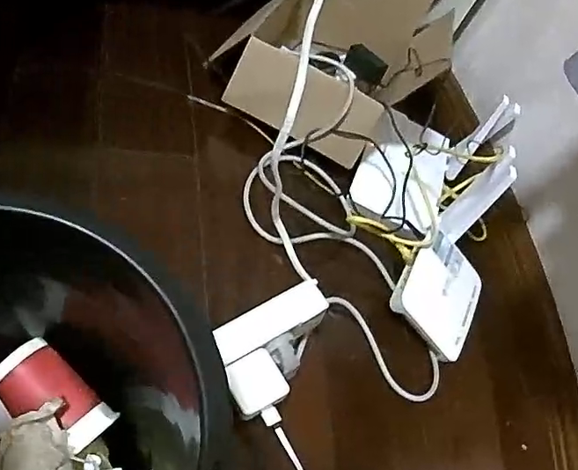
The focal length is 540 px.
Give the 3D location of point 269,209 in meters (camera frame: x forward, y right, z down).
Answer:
(0.662, -0.023, -0.031)

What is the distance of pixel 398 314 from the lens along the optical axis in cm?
64.2

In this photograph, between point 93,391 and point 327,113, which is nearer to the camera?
point 93,391

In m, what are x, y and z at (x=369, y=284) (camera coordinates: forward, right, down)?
(0.649, 0.097, 0.057)

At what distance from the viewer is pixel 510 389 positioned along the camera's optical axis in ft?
2.155

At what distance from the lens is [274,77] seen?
2.248 feet

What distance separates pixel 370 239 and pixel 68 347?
1.391ft

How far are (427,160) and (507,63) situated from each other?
0.224 metres

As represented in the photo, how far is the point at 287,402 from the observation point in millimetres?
522

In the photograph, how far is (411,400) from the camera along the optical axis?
0.581 metres

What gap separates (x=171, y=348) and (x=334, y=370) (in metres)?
0.320

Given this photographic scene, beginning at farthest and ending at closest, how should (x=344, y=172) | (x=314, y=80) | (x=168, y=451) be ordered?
(x=344, y=172) > (x=314, y=80) > (x=168, y=451)

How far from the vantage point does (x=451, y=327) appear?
24.88 inches

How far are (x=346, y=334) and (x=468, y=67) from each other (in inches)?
21.98

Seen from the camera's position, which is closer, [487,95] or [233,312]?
[233,312]

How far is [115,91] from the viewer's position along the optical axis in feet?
2.271

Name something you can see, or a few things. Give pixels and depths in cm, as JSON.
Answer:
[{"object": "router", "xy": [439, 293], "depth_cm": 63.6}, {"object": "floor", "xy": [153, 108], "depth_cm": 69.8}]

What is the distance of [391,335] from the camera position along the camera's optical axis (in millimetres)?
621
